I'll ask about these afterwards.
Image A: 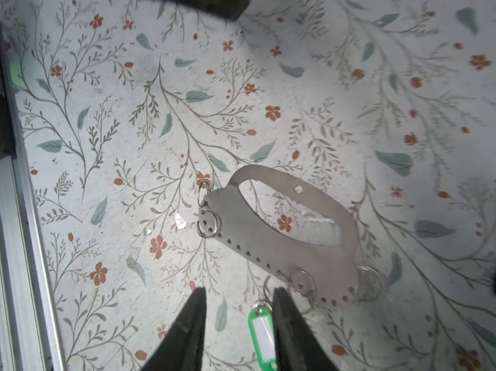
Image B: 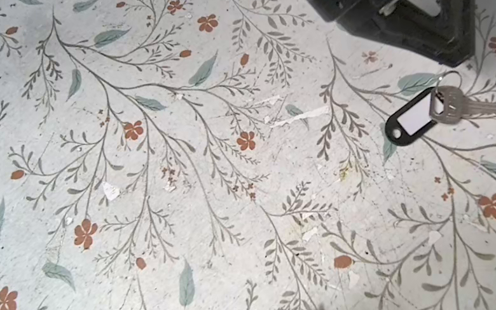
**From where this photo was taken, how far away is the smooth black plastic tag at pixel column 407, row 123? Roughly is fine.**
26 centimetres

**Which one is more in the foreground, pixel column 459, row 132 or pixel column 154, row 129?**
Pixel column 459, row 132

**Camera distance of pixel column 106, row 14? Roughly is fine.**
39 centimetres

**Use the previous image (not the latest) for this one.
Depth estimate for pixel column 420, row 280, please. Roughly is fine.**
18 centimetres

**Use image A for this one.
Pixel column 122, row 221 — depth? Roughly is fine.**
21 centimetres

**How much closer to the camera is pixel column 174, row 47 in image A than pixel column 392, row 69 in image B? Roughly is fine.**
4 centimetres

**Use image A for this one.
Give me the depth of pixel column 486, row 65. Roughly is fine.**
20 centimetres

